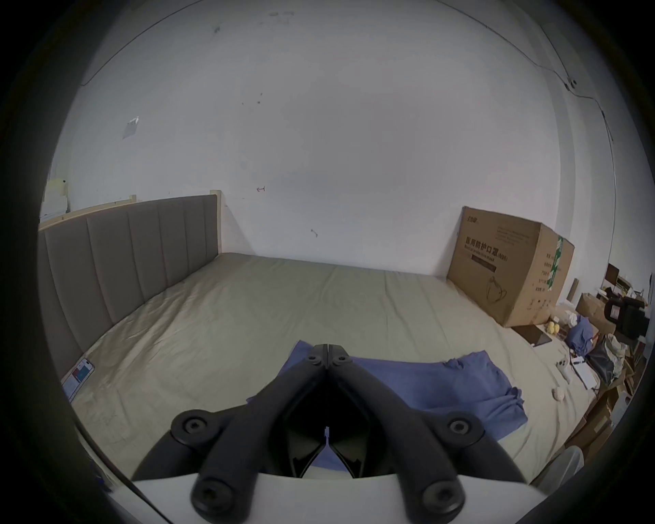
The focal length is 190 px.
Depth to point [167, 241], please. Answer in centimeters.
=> 60.2 centimeters
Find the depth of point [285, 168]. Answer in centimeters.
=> 97.3 centimeters
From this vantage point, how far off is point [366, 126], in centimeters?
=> 88.6 centimeters
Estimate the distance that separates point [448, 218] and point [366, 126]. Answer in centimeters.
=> 74.1 centimeters
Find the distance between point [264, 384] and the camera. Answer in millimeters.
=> 347 millimeters
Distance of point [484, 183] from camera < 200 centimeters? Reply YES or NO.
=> YES
